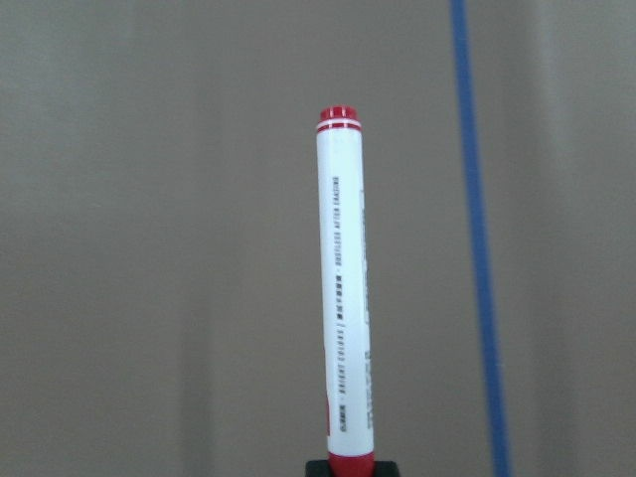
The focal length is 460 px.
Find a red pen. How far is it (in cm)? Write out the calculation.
Position in the image: (345, 288)
Edges: (322, 292), (367, 290)
Size in the image = sqrt((367 - 322)**2 + (292 - 290)**2) = 45 px
Real size ~ 1.4 cm
Depth = focal length * real size / size in the image = 460 * 1.4 / 45 = 14.3 cm
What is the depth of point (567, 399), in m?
0.274
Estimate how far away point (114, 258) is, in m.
0.312
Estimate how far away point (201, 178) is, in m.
0.317
